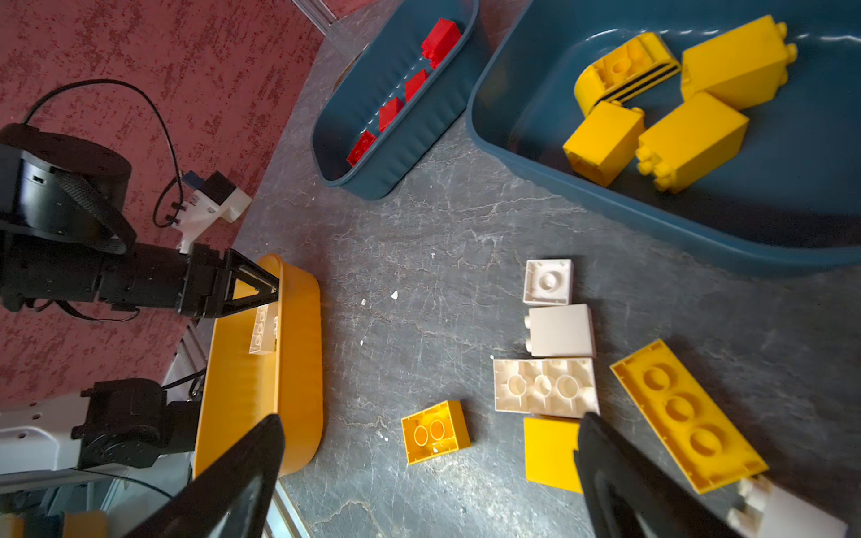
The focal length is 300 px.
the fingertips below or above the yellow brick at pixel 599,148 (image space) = Below
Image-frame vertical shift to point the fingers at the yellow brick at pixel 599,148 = Up
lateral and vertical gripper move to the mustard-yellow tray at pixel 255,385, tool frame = 231 millimetres to the left, 247 millimetres down
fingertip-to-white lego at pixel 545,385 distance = 130 millimetres
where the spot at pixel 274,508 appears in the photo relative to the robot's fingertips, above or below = Below
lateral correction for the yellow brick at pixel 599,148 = Right
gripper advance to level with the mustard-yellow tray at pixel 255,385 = 243 millimetres
